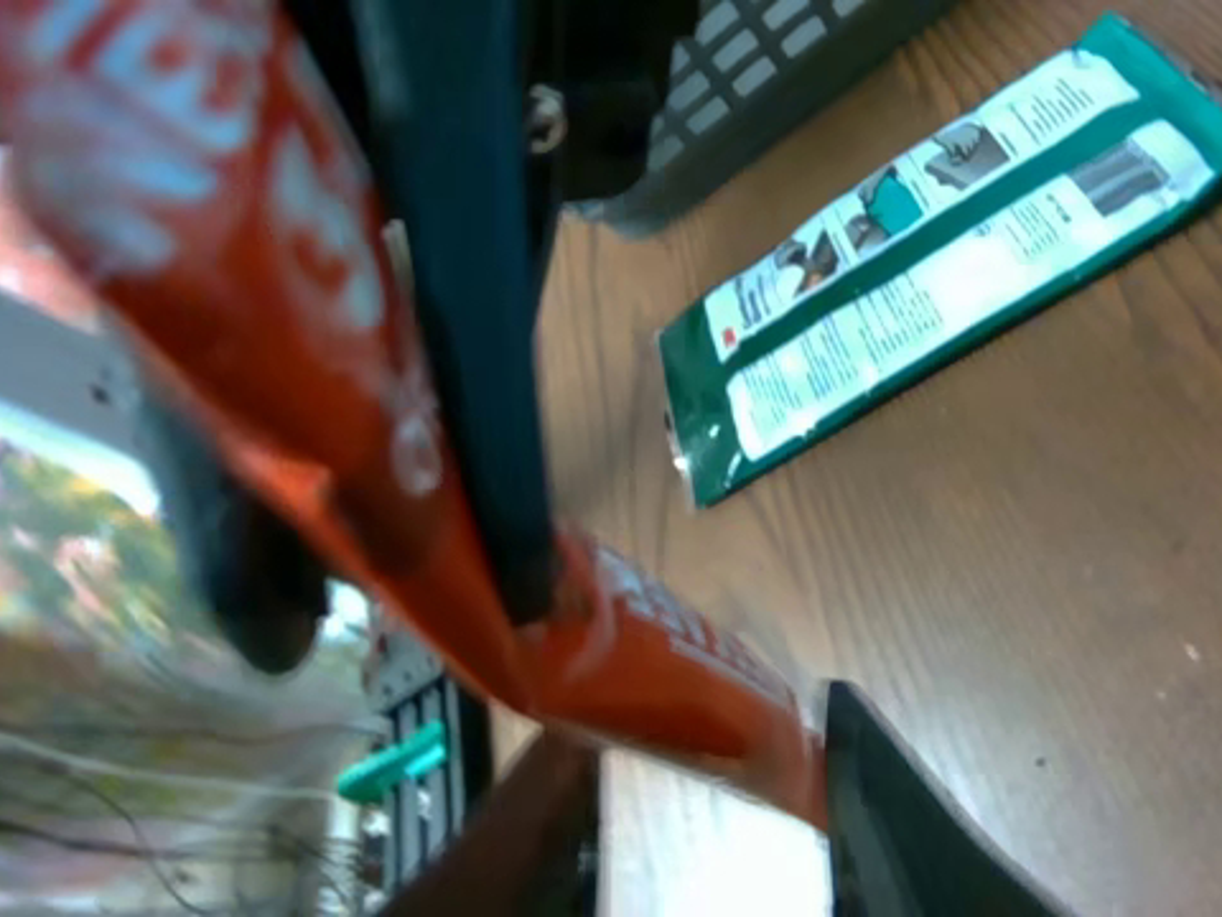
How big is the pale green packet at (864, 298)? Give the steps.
True span ≈ 30.3 cm
Opposite edges: (670, 423), (1201, 82)
Span in pixels = √((1201 - 670)² + (423 - 82)²) = 631 px
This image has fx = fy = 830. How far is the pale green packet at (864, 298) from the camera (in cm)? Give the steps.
Distance = focal length × true span / span in pixels = 830 × 30.3 / 631 = 39.9 cm
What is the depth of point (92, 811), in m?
1.401
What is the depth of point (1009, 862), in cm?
28.9
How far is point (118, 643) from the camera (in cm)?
142.5
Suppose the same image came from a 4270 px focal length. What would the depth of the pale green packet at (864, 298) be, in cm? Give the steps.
Distance = focal length × true span / span in pixels = 4270 × 30.3 / 631 = 205.0 cm
